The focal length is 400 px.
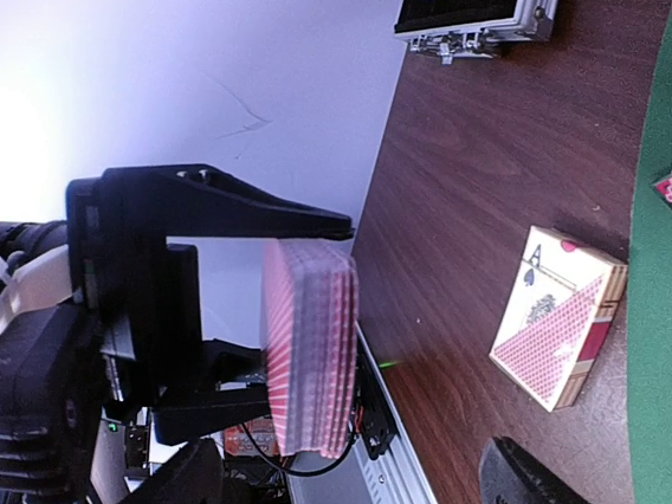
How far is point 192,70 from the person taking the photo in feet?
1.472

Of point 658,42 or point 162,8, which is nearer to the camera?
point 658,42

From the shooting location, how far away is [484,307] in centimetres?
28.9

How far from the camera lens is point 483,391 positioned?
27.7 cm

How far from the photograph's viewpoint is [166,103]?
463 mm

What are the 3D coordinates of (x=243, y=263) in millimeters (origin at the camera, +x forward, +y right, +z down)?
(606, -142, 17)

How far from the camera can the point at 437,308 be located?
13.82 inches

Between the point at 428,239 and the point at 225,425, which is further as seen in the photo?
the point at 428,239

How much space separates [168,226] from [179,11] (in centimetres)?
42.2

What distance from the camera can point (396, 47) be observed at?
47.4 cm

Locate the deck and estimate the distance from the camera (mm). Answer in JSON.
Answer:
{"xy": [309, 348], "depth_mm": 105}

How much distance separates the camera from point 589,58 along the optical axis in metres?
0.192

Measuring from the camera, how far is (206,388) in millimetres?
161

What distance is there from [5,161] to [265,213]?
56.5cm

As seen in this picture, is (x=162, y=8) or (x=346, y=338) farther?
(x=162, y=8)

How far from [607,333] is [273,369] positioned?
6.91 inches

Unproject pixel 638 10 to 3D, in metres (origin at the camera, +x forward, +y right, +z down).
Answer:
(0.152, 0.170, -0.137)

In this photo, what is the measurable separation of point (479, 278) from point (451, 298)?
0.136 ft
